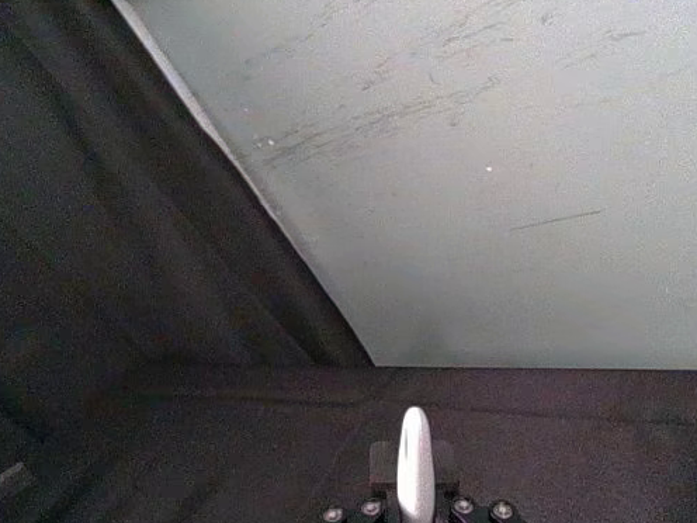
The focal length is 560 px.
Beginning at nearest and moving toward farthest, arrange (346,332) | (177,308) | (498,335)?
1. (498,335)
2. (177,308)
3. (346,332)

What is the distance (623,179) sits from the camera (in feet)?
1.918

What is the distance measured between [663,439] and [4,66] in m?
0.885

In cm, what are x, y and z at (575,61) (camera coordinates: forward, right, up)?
(53.5, 22.6, 20.0)

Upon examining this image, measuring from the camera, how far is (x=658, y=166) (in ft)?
1.824

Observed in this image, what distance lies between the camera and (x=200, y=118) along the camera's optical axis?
0.874 m

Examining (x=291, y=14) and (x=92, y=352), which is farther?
(x=92, y=352)

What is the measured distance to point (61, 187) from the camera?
82.6cm

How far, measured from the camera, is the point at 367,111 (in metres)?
0.711

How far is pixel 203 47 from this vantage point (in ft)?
2.594

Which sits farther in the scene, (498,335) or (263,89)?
(498,335)

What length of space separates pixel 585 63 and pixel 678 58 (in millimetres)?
82

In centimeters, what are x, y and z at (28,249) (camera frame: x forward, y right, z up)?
(81.7, -46.2, 1.8)

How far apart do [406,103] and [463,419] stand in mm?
410

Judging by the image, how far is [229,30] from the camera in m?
0.746

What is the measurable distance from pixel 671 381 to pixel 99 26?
83.8 cm

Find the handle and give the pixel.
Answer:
[415,475]

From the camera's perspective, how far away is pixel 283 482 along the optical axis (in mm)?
460
